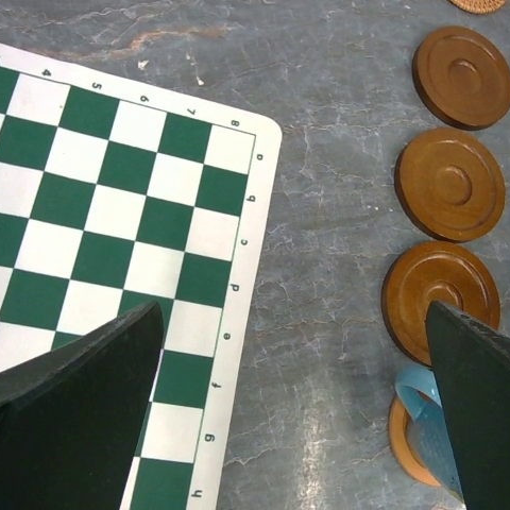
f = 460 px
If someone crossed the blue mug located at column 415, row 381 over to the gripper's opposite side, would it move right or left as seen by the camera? left
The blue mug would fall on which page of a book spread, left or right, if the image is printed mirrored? left
